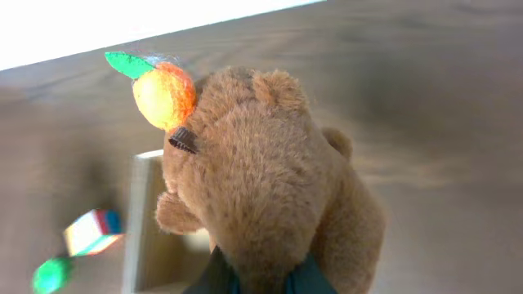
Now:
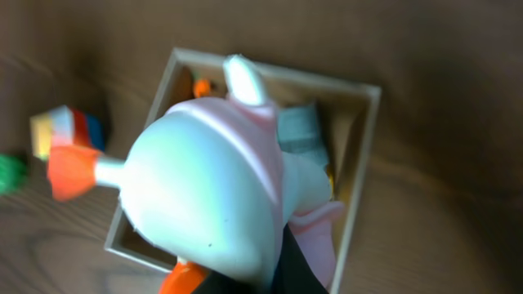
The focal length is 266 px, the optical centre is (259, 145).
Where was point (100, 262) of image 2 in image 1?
out of view
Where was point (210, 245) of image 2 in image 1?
moved
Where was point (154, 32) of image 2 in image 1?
[136, 139]
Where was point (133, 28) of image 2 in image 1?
[122, 141]
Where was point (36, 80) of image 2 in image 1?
[63, 200]
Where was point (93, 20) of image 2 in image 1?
[94, 144]
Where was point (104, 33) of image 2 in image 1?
[103, 151]
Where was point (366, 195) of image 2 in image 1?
hidden
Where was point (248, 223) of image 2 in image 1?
moved
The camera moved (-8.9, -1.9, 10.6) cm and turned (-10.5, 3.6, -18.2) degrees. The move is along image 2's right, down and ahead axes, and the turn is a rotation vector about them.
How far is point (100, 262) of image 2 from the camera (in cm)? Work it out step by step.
In image 1: out of view, so can't triangulate
Depth ≈ 32.2 cm
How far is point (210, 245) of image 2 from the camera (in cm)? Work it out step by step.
In image 1: it moved, so can't triangulate
Depth ≈ 6.5 cm
